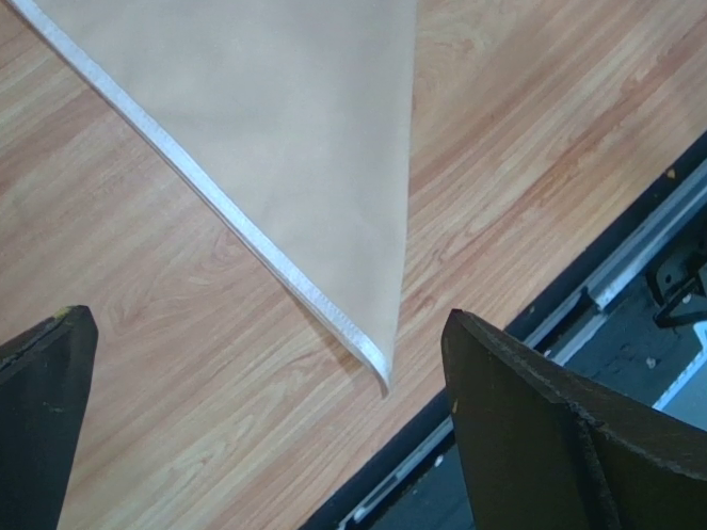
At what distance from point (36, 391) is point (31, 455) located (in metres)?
0.010

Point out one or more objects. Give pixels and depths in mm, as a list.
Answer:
- napkin [253, 27]: 331 mm

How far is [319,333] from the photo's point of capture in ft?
1.285

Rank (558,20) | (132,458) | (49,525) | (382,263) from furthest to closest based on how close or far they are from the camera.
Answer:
1. (558,20)
2. (382,263)
3. (132,458)
4. (49,525)

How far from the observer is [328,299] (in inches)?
15.35

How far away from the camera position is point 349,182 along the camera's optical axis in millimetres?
380

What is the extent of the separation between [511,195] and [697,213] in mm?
180

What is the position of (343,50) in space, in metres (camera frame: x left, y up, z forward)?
(0.006, 0.112, 0.360)

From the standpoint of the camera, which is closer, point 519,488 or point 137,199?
point 519,488

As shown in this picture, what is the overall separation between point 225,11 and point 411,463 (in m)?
0.307

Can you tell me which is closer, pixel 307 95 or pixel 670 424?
pixel 670 424

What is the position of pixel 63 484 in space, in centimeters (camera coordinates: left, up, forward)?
(5.4, -4.1, 12.4)

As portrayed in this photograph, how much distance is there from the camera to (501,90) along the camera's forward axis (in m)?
0.423

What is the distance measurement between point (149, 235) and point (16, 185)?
2.59 inches

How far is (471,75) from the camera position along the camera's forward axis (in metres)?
0.408

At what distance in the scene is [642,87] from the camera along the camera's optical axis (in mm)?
487

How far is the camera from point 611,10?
1.495ft

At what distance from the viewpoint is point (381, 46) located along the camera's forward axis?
1.219 feet
